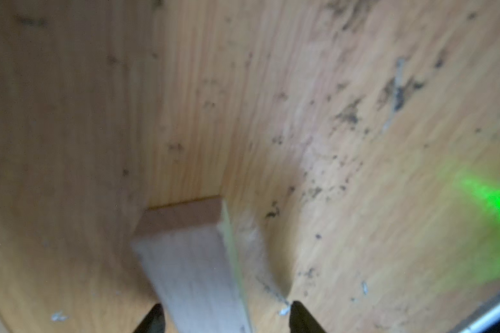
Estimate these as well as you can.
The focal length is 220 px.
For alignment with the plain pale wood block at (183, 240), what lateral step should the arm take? Left by 0.5in
